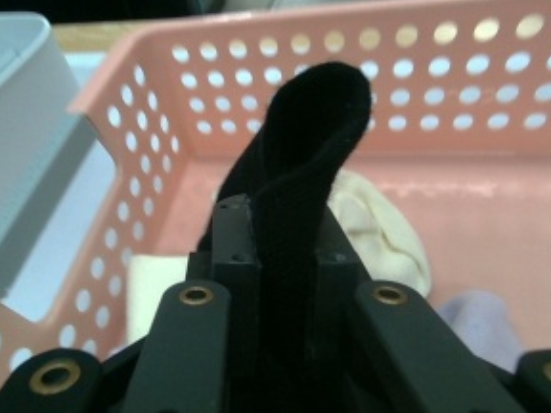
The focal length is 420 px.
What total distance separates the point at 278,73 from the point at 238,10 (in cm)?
174.5

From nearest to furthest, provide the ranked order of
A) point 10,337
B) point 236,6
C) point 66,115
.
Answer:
point 10,337 < point 66,115 < point 236,6

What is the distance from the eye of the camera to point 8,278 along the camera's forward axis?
0.13 m

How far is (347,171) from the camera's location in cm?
21.1

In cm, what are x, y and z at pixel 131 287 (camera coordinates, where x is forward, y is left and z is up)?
(16.5, 5.9, -3.3)

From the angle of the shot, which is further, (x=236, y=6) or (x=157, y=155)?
(x=236, y=6)

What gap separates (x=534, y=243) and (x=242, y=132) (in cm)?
15.0

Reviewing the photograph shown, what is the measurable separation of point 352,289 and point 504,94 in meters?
0.16

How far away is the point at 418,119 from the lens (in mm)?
213

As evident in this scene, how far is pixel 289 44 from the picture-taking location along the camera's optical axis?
7.61 inches

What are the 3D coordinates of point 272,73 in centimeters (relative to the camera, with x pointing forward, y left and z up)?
(20.6, 0.2, 6.5)

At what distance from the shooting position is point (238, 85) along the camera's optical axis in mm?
213

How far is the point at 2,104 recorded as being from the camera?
0.20 meters

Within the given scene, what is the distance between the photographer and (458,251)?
0.19 m

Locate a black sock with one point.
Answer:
(303,152)

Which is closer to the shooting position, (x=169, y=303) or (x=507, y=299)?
(x=169, y=303)

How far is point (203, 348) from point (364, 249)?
0.13 meters

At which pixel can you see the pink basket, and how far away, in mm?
(146, 123), 206 mm

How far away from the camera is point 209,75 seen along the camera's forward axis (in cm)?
21.2
